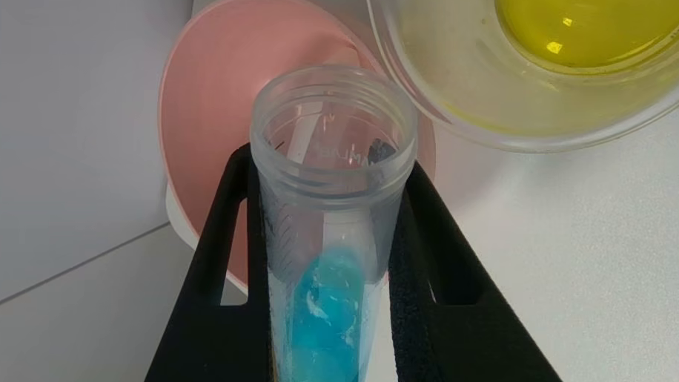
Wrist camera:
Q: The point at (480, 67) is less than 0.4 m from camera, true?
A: Yes.
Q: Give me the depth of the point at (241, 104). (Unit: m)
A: 0.270 m.
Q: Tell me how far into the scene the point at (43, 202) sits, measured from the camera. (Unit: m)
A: 0.290 m.
